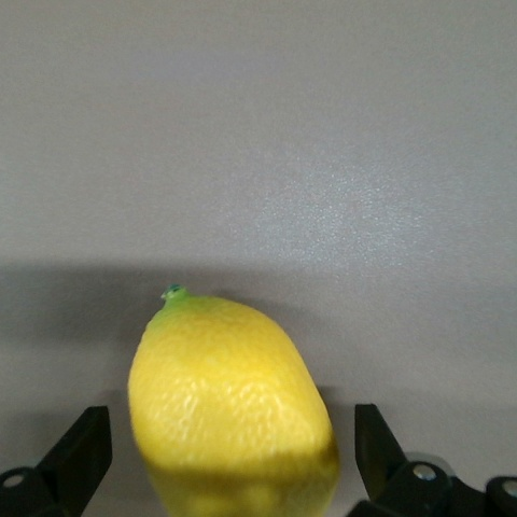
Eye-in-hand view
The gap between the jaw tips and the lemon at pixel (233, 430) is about 5 cm.
